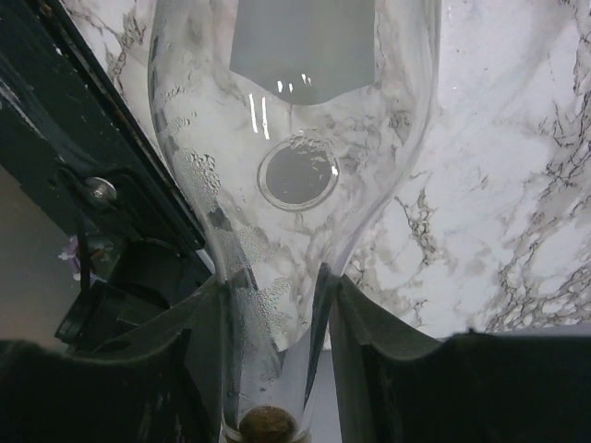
1. Estimate, in the real 3D scene, the distance from pixel (352,385) to pixel (183,404). Measure in millimeters.
I'd say 33 mm.
2. Measure the straight-line distance from pixel (505,54) to pixel (318,329). Measure in millimeters.
Best guess: 236 mm.
3. In terms of depth, which comes first from the camera: pixel (133,140) or pixel (505,54)?
Pixel (505,54), it seems.
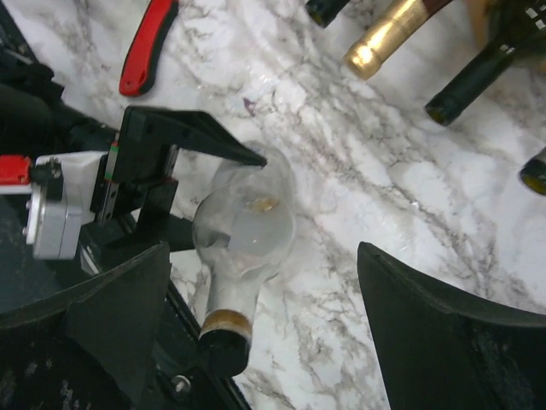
4. Estimate, in the real 3D scene, the distance from pixel (512,97) to pixel (374,267). Measure in millimeters.
I'd say 367 mm.
5. Measure the straight-line distance from pixel (68,272) to pixel (442,27). Measure in millimeters.
Best guess: 567 mm.
6. In terms of depth, which comes first from the camera: pixel (374,267) or pixel (512,97)?
Pixel (374,267), it seems.
